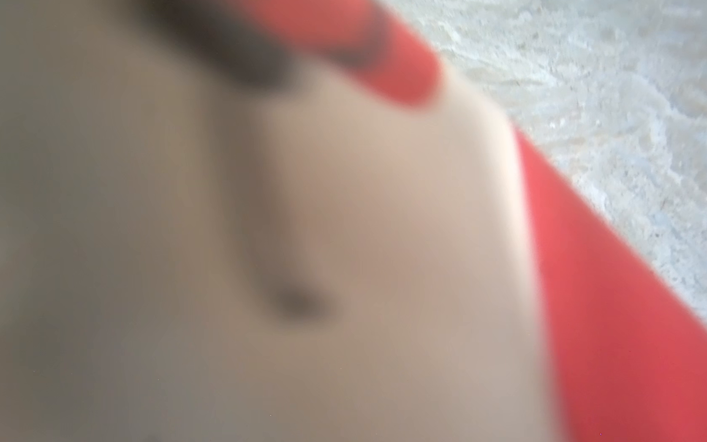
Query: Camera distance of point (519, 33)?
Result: 28.2cm.
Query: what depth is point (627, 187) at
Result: 19.2cm.
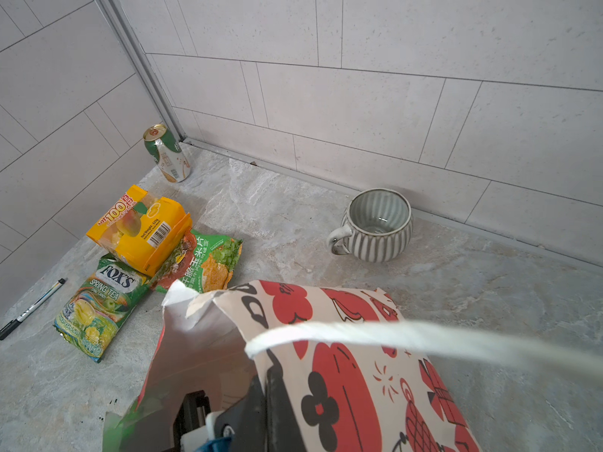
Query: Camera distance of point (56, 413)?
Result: 32.7cm.
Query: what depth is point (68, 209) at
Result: 54.6cm.
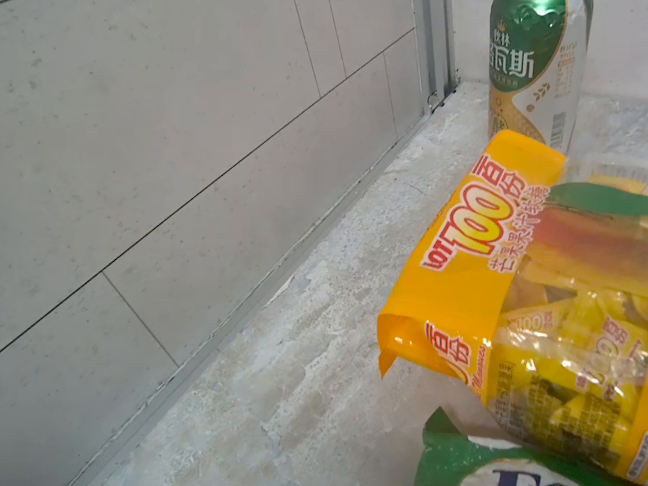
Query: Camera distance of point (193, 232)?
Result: 30.9cm.
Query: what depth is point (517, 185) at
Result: 21.7cm.
